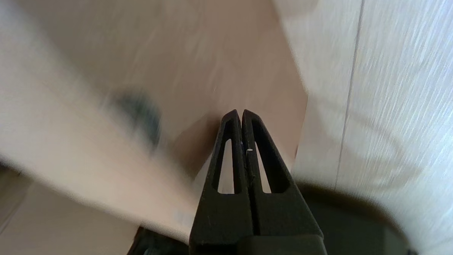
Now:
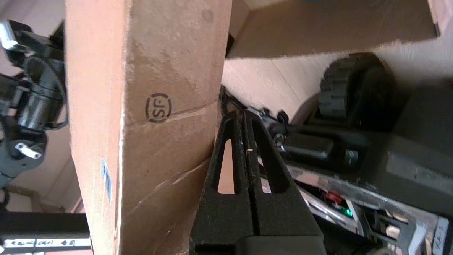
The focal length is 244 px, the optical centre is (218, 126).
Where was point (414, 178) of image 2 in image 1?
out of view
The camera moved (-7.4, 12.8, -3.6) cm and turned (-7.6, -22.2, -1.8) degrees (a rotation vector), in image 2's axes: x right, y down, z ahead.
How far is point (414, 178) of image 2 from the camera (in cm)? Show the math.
Same point in image 1: out of view, so can't triangulate
Depth ~ 29.4 cm
